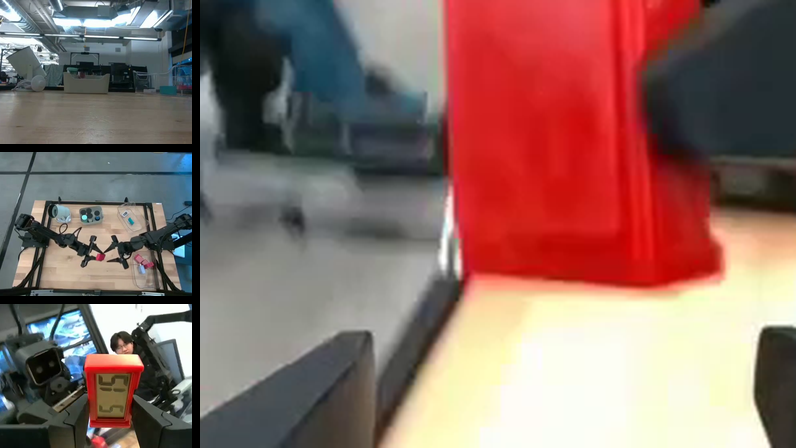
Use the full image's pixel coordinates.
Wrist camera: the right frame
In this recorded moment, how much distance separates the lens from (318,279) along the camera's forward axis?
1978 millimetres

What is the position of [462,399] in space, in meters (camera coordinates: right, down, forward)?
(-0.021, 0.105, 0.511)

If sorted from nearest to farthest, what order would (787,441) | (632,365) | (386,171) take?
(787,441)
(632,365)
(386,171)

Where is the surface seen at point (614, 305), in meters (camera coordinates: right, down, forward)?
(0.077, 0.054, 0.563)

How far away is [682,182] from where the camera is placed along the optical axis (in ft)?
0.33

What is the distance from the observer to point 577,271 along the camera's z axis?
104 mm

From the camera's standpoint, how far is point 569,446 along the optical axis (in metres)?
0.47

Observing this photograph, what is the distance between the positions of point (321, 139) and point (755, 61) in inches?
26.61

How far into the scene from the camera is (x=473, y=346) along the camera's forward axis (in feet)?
1.80

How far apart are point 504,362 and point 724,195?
22.3 centimetres

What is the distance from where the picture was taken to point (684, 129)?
0.10 m

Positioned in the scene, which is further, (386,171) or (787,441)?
(386,171)

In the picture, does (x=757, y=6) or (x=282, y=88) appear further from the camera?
(x=282, y=88)

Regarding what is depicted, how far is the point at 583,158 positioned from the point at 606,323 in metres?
0.46

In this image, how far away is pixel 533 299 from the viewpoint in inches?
22.74

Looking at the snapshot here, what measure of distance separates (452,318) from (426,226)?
153.3 cm

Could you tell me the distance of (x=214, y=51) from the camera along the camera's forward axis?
0.72m
